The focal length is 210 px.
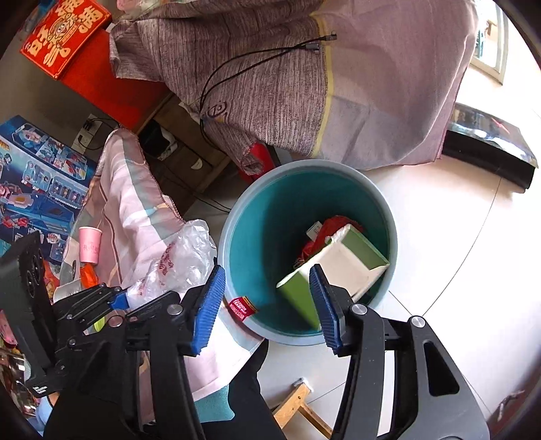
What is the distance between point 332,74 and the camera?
10.66 inches

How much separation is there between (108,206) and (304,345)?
1.498 ft

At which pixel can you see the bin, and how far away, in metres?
(271, 220), 0.361 metres

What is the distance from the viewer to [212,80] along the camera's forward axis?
1.205 ft

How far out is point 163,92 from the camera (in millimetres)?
520

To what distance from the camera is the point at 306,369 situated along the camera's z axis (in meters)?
0.54

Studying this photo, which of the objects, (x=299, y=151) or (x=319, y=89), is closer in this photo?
(x=319, y=89)

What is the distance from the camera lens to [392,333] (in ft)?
0.20

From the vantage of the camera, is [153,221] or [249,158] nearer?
[153,221]

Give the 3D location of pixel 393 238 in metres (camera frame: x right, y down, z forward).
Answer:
(0.133, 0.021, 0.190)

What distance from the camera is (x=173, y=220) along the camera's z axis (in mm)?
308

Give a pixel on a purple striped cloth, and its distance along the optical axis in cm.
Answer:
[271,85], 29.1 cm

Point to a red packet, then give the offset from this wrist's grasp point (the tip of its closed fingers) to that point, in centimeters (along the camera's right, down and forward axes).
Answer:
(242, 308), offset (-3.4, 7.9, 11.9)

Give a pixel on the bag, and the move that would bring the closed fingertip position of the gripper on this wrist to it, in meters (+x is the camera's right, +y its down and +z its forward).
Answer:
[183, 257], offset (-0.064, -0.007, 0.014)

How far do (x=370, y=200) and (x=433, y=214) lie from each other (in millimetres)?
511

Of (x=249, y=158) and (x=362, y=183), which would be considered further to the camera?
(x=249, y=158)

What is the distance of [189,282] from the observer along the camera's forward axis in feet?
0.47

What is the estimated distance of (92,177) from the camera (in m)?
0.55

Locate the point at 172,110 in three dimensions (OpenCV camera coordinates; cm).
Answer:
(-29.1, -33.1, 52.8)

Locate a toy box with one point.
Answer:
(34, 179)

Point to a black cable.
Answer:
(312, 47)

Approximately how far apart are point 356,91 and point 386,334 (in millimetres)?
351

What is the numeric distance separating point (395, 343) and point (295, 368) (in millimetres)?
664
